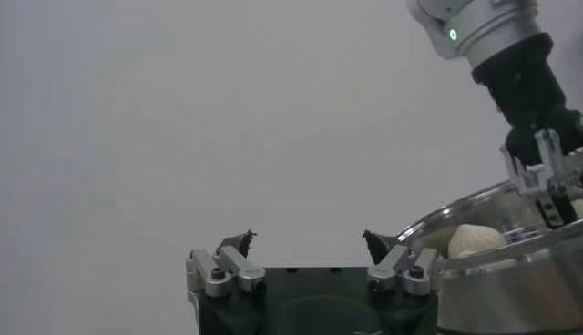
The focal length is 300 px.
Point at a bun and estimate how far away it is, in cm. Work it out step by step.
Pixel: (475, 241)
Edge pixels: (448, 244), (498, 231)
Size in the image = √((498 − 448)² + (244 − 231)²) = 52 px
Actual size ≈ 6.9 cm
Depth = focal length × actual size / size in the image = 300 × 6.9 / 52 = 39.8 cm
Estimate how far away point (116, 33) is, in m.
0.680
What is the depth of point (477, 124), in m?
0.744
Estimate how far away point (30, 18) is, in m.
0.660
